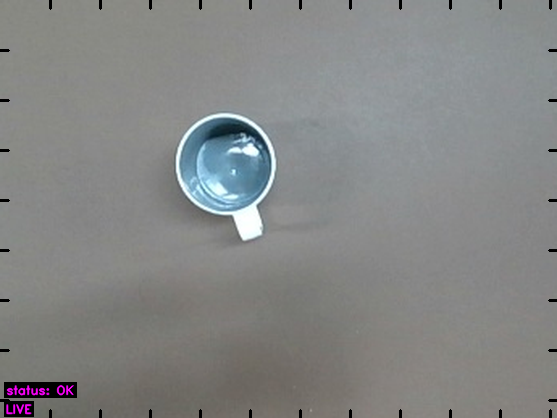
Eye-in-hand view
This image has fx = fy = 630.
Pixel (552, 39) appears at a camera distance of 23.9 inches.
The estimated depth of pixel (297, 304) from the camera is 24.6 inches.
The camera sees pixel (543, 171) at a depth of 24.1 inches.
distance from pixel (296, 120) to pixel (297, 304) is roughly 7.1 inches
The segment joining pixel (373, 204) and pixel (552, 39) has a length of 9.1 inches.
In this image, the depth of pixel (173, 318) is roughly 24.7 inches.
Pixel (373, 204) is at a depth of 24.3 inches.
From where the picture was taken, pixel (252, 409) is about 24.8 inches away.
